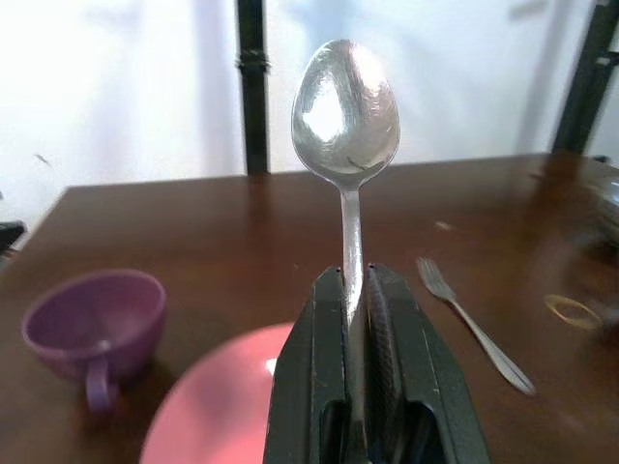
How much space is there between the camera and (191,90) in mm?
829

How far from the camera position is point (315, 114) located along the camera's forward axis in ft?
0.44

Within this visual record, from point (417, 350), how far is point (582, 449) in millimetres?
269

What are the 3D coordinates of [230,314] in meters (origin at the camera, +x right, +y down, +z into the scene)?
(-0.074, 0.082, 0.361)

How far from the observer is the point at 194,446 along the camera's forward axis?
24.2 centimetres

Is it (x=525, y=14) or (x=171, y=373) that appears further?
(x=525, y=14)

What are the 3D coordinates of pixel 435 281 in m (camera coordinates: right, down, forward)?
(0.133, 0.059, 0.417)

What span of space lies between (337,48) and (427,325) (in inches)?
3.86

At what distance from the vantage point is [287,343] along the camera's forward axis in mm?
77

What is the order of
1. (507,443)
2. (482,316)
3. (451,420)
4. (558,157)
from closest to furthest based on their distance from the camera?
1. (451,420)
2. (507,443)
3. (482,316)
4. (558,157)

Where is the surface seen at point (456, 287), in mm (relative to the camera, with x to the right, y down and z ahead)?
(151, 64, 408)

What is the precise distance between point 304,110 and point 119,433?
24.5 cm

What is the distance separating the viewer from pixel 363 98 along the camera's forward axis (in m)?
0.13

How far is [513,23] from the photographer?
1.00m

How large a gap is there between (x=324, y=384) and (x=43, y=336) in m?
0.30

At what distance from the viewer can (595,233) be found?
0.51m

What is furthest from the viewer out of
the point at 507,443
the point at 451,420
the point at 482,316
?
the point at 482,316

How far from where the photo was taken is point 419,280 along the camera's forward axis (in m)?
0.42

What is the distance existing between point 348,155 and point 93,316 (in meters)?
0.29

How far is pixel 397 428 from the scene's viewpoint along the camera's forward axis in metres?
0.07

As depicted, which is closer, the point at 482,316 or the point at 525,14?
the point at 482,316

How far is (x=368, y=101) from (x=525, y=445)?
254 mm

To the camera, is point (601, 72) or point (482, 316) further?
point (601, 72)
